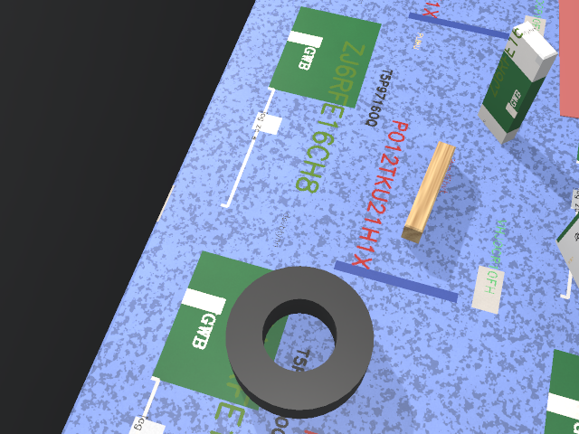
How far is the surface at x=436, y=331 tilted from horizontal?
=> 0 degrees
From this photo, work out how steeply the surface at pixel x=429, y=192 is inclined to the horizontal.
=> 0 degrees
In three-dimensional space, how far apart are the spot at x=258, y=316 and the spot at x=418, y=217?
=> 3.6 inches
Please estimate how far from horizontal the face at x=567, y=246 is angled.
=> 90 degrees
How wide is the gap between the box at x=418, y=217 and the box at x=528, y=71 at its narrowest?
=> 1.1 inches
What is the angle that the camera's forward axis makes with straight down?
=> 28 degrees
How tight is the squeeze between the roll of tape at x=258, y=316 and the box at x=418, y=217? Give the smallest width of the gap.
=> 1.7 inches
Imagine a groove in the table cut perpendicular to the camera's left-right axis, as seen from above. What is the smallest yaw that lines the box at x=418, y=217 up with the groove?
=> 25 degrees
